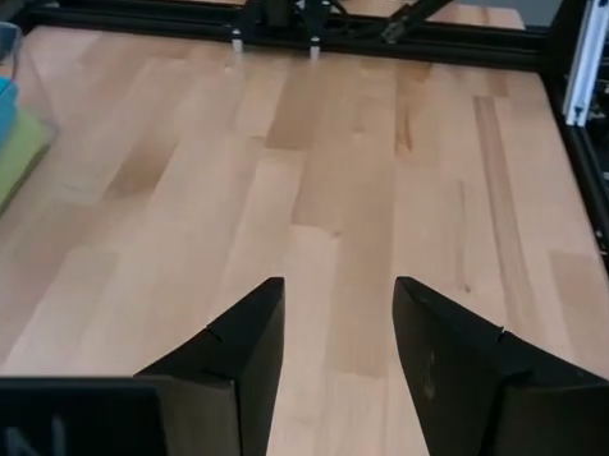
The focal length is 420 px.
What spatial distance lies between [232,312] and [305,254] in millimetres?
285

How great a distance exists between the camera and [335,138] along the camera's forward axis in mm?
464

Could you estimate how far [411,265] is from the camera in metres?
0.364

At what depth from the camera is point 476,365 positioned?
65mm

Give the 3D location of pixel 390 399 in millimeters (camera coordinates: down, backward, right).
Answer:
(122, -294, 62)

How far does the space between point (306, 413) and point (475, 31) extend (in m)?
0.546

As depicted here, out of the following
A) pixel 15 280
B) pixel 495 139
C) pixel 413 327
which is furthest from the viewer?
pixel 495 139

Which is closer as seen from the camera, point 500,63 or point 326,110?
point 326,110

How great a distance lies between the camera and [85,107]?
19.24 inches

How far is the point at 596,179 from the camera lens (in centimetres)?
43.2

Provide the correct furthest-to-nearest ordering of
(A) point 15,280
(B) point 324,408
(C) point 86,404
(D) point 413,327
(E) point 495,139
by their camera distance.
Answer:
(E) point 495,139 → (A) point 15,280 → (B) point 324,408 → (D) point 413,327 → (C) point 86,404

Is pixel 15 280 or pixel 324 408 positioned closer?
pixel 324 408

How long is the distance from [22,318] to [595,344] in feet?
1.489

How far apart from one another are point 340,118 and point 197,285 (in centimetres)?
26.2

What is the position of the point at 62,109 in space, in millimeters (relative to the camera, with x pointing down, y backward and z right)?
(-141, -486, -288)

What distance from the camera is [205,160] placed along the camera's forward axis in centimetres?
43.8

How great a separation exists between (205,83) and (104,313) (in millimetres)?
320

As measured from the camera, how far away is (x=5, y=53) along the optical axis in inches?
15.33

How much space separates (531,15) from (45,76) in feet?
2.368

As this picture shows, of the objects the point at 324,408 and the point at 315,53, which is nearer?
the point at 324,408

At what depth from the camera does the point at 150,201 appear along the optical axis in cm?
40.3

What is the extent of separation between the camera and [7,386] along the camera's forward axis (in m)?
0.035

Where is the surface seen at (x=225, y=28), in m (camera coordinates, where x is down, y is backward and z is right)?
(-0.279, -0.577, -0.110)
